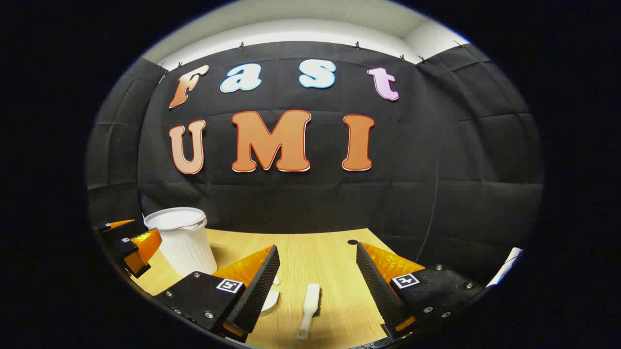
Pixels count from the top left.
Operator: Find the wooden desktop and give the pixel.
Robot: (335, 262)
